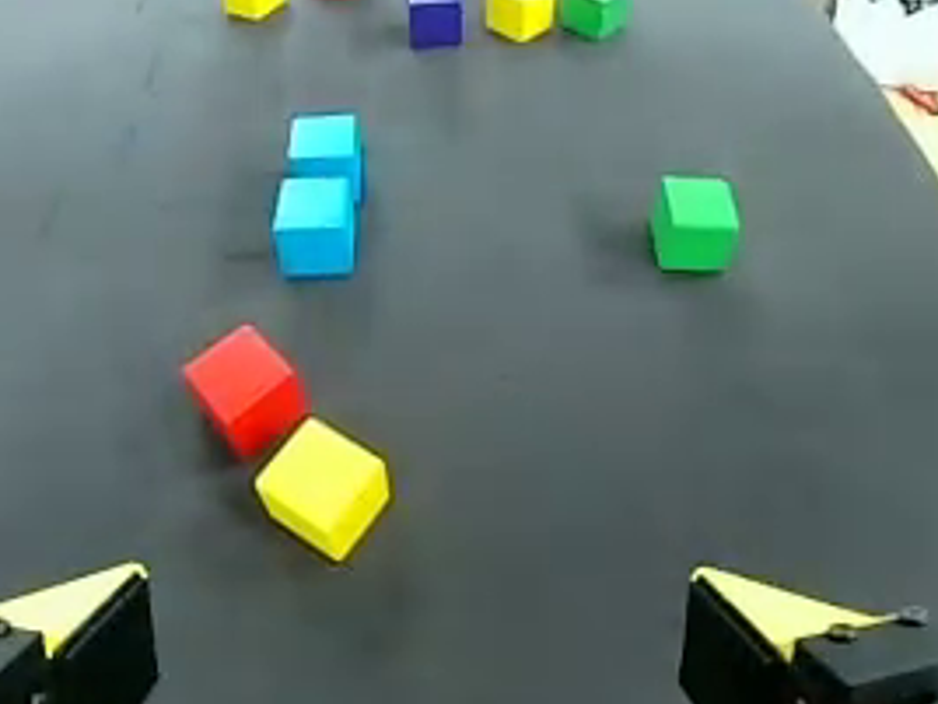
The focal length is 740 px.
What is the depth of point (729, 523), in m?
0.24
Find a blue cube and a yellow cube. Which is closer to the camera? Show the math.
Blue cube: at (316, 215), depth ~ 30.2 cm
Yellow cube: at (323, 485), depth ~ 22.9 cm
Depths: 22.9 < 30.2
Closer to the camera: yellow cube
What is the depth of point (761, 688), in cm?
7.7
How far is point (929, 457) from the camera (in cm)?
25.0
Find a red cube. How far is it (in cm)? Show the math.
Location: (246, 383)
Edges: (209, 416), (284, 365)
Apparent size = sqrt((284 - 209)**2 + (416 - 365)**2) = 91 px
Physical size ~ 3.2 cm
Depth = focal length * physical size / apparent size = 740 * 3.2 / 91 = 26.0 cm
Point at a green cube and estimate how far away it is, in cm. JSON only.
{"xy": [698, 215], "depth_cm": 29.5}
